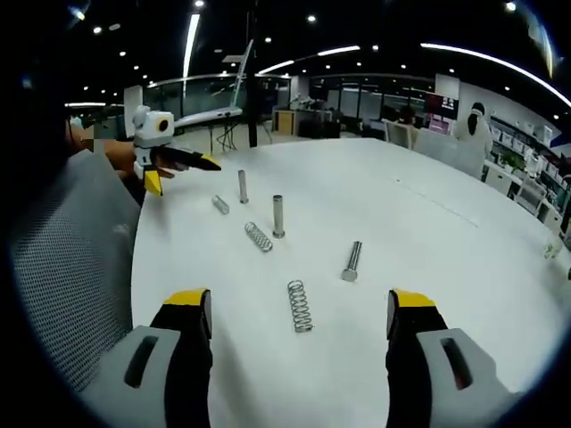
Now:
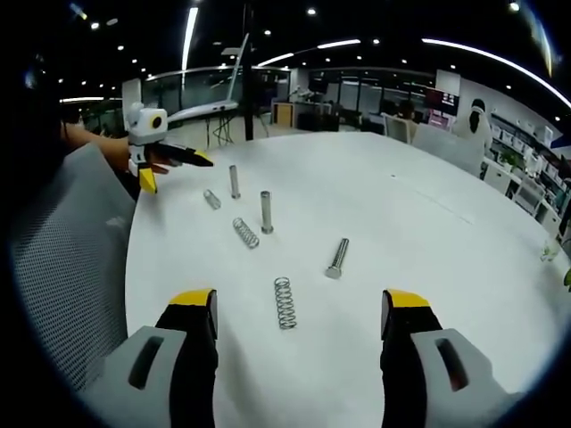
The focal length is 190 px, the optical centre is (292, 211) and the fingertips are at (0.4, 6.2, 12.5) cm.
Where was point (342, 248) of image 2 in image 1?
[356, 251]
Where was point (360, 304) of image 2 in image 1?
[374, 307]
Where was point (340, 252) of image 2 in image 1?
[354, 255]
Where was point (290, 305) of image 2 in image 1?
[305, 308]
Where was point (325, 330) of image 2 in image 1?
[340, 332]
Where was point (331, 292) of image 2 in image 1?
[346, 294]
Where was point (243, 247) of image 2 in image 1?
[256, 251]
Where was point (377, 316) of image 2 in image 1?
[384, 316]
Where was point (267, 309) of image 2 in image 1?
[281, 313]
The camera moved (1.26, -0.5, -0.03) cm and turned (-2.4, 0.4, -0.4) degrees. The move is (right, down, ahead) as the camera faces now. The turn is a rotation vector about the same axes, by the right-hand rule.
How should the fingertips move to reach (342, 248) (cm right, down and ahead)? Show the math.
In image 1: (356, 251)
Lens distortion: too large to triangulate
Estimated depth ≈ 22.2 cm
Right of the camera ≈ 6.0 cm
Down from the camera ≈ 4.5 cm
Offset = (right, down, depth) − fingertips = (6.0, 4.5, 22.2) − (0.4, 6.2, 12.5) = (5.6, -1.7, 9.7) cm
Is that point where the fingertips would close? no
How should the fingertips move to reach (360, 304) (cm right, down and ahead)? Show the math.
In image 1: (374, 307)
Lens distortion: too large to triangulate
Estimated depth ≈ 16.4 cm
Right of the camera ≈ 6.8 cm
Down from the camera ≈ 9.3 cm
Offset = (right, down, depth) − fingertips = (6.8, 9.3, 16.4) − (0.4, 6.2, 12.5) = (6.4, 3.1, 3.9) cm
Is that point where the fingertips would close? no
